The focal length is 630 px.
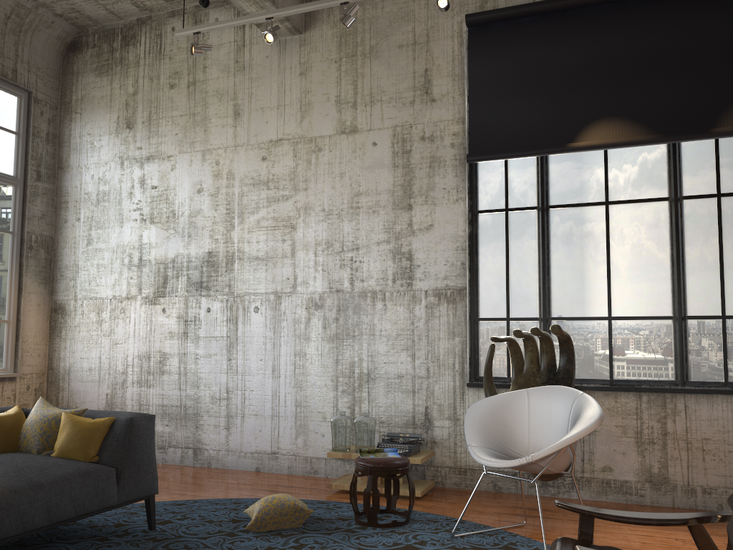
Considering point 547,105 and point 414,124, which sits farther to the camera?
point 414,124

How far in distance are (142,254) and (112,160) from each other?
126 cm

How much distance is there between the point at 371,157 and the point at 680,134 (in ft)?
9.26

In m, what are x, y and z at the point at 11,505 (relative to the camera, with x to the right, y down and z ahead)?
(-1.92, 1.13, 3.43)

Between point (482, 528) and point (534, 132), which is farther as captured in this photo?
point (534, 132)

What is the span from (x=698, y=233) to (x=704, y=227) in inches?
2.7

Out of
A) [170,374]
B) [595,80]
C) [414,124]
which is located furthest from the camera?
[170,374]

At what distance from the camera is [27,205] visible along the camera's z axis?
755 centimetres

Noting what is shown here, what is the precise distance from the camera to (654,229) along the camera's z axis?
5.56 meters

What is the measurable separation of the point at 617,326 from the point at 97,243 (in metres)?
5.88

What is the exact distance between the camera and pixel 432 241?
6.15 m

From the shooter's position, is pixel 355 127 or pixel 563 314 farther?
pixel 355 127

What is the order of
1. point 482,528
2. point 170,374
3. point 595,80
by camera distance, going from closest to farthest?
1. point 482,528
2. point 595,80
3. point 170,374

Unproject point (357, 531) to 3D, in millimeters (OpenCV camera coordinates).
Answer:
(-63, 1662, 4466)

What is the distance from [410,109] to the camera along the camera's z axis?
6341mm

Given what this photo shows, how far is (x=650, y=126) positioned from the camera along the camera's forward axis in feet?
18.1

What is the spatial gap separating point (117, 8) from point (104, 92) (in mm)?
988

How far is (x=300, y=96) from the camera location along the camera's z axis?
22.3 feet

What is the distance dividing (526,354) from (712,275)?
1.71m

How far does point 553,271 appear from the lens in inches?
230

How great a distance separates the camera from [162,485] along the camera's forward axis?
19.5 ft

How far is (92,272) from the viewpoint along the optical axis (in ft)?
25.0

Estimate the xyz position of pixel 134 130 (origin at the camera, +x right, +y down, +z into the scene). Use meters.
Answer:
(-2.76, -1.96, 7.56)
